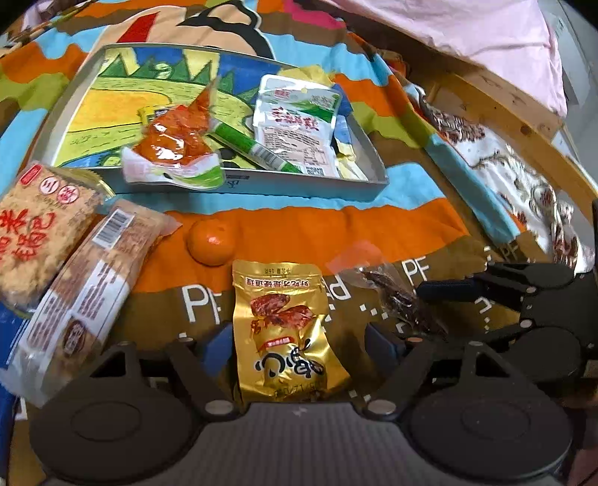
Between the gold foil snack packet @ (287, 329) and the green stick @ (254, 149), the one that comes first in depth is the gold foil snack packet.
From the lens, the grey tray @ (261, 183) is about 22.7 centimetres away.
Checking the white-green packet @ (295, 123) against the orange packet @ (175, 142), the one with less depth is the orange packet.
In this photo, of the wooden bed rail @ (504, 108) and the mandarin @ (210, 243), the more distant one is the wooden bed rail.
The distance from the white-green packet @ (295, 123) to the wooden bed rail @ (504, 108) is 51.8 centimetres.
